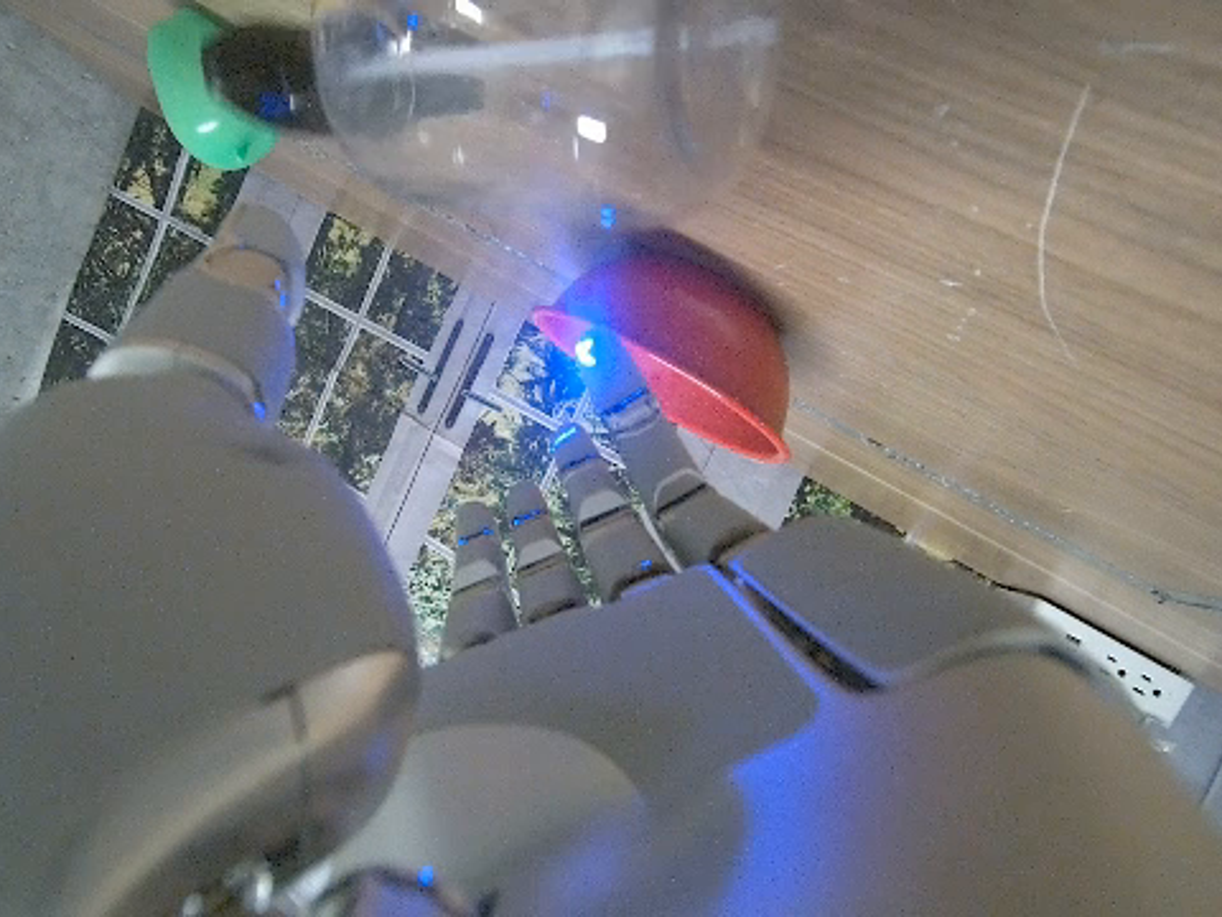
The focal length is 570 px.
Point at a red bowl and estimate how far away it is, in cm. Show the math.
Location: (691, 345)
Edge pixels: (585, 273), (787, 406)
Apparent size = √((787 − 585)² + (406 − 273)²) = 242 px
Real size ≈ 11.8 cm
Depth = focal length × real size / apparent size = 570 × 11.8 / 242 = 27.8 cm
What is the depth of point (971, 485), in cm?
36.2
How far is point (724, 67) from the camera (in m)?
0.156
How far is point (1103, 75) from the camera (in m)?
0.109
